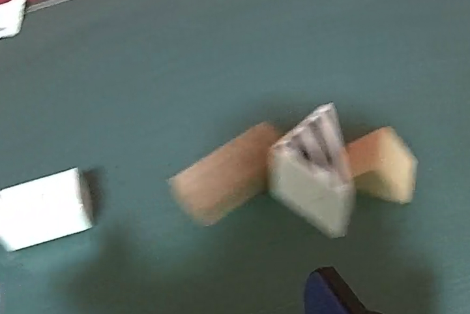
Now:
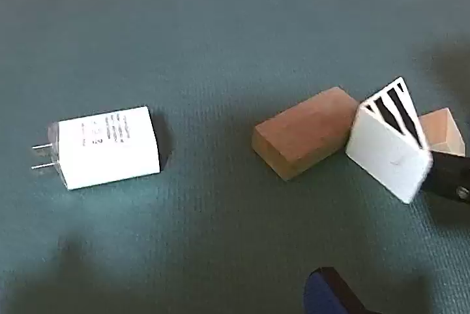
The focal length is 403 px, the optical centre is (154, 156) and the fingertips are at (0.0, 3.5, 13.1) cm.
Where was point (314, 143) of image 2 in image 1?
[233, 187]
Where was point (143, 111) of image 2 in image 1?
[72, 174]
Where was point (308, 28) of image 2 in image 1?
[252, 57]
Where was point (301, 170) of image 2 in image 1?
[222, 214]
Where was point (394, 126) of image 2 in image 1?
[314, 162]
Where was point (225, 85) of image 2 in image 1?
[161, 131]
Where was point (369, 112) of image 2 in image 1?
[282, 151]
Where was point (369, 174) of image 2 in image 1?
[295, 210]
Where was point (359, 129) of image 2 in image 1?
[278, 167]
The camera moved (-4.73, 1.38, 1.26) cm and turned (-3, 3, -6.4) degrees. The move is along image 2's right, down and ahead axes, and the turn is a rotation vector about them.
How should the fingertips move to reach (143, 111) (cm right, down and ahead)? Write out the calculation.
Same point in image 1: (72, 174)
Lens distortion: small
With the camera's turn undone = (72, 174) rotated by (3, -3, 6.4) degrees = (50, 142)
Parallax in x = 50 - 143 = -93 px
Pixels from centre = 50 - 154 = -104 px
Depth = (focal length * move right - pixels from centre * move ahead) / parallax = (403 * (-4.73) - (-104) * 1.26) / (-93) = (-1906.19 - (-131.04)) / (-93) = -1775.15 / (-93) = 19.1 cm
Right of the camera = (x - centre x) * depth / focal length = (143 - 154) * 19.1 / 403 = -0.5 cm
Down from the camera = (y - centre y) * depth / focal length = (111 - 156) * 19.1 / 403 = -2.1 cm
Offset = (right, down, depth) - fingertips = (-0.5, -2.1, 19.1) - (0.0, 3.5, 13.1) = (-0.5, -5.6, 6.0) cm
Between the fingers? no
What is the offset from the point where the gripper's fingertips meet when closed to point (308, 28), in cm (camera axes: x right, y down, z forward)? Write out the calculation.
Same point in image 1: (252, 57)
Lens distortion: too large to triangulate
Estimated depth ≈ 26.8 cm
Right of the camera ≈ 11.2 cm
Down from the camera ≈ -9.4 cm
Offset = (right, down, depth) - fingertips = (11.2, -9.4, 26.8) - (0.0, 3.5, 13.1) = (11.2, -12.9, 13.7) cm
Between the fingers? no
